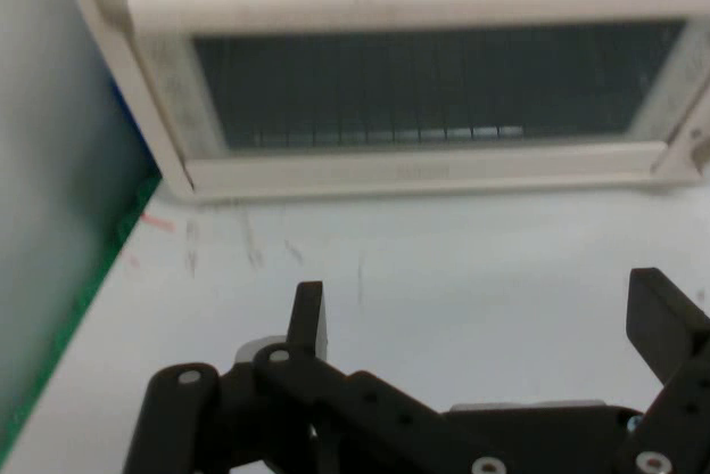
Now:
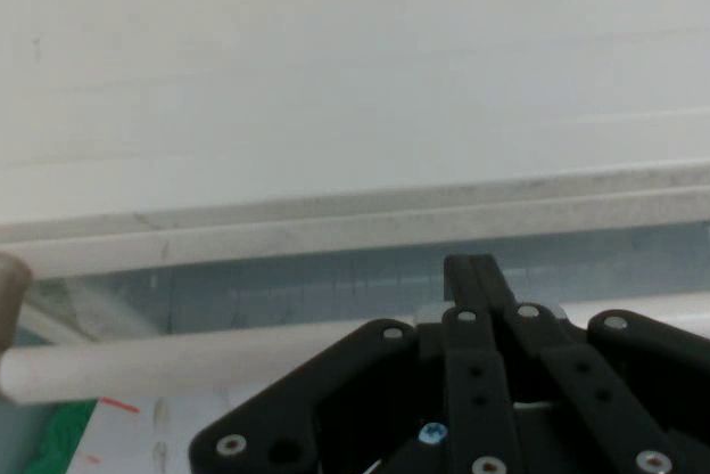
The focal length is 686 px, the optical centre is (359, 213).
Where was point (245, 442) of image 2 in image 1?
on the gripper
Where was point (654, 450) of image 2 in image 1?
on the gripper
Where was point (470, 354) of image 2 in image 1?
on the gripper
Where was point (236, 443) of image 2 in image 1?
on the gripper
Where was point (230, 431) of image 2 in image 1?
on the gripper
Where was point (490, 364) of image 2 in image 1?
on the gripper
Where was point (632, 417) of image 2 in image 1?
on the gripper
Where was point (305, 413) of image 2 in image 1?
on the gripper
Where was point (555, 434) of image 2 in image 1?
on the gripper
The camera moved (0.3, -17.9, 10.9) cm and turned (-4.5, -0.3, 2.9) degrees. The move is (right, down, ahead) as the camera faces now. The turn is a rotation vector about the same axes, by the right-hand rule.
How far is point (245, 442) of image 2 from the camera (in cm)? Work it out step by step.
In image 1: it moves with the camera, so can't triangulate
Depth ≈ 10.8 cm
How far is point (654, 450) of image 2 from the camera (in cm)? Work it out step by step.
In image 1: it moves with the camera, so can't triangulate
Depth ≈ 9.6 cm
